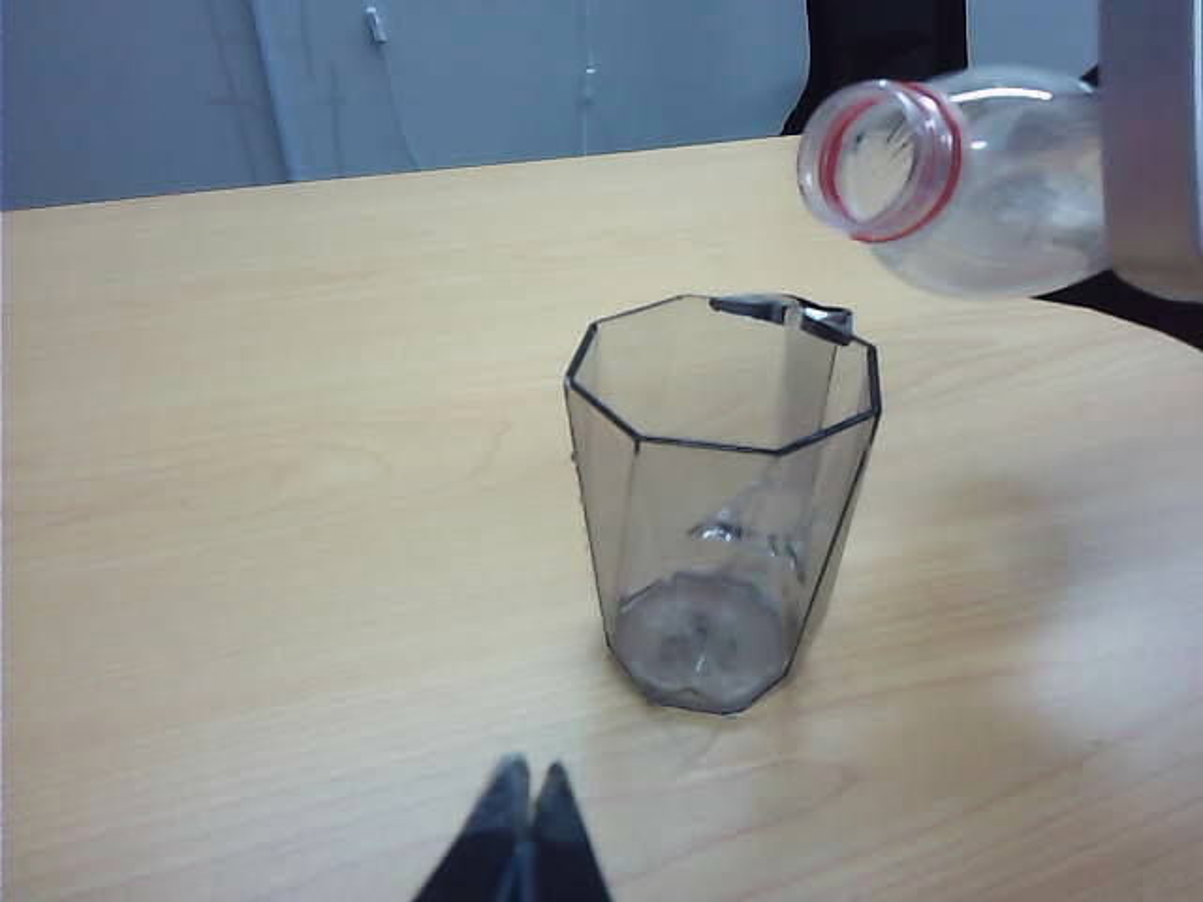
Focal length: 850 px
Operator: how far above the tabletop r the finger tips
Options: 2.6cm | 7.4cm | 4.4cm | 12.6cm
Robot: 12.6cm
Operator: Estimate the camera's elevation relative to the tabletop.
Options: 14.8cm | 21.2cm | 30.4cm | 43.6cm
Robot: 21.2cm
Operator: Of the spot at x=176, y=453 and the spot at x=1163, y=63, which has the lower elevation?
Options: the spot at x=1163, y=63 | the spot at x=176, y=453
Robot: the spot at x=176, y=453
